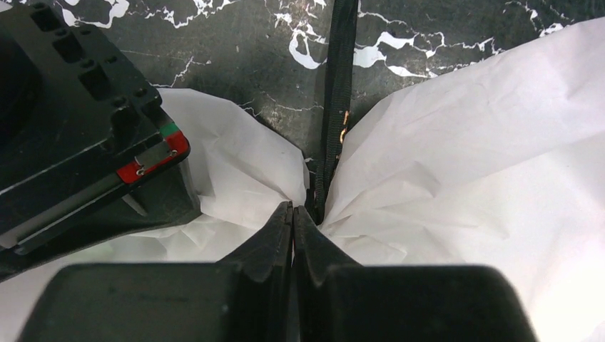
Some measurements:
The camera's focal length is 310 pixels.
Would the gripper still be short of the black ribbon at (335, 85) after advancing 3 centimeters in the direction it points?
Yes
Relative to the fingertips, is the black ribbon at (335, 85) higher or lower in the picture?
Higher
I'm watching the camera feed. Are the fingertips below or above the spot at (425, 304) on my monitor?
Above
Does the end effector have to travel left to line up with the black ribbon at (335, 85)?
No
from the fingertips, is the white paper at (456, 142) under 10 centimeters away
Yes
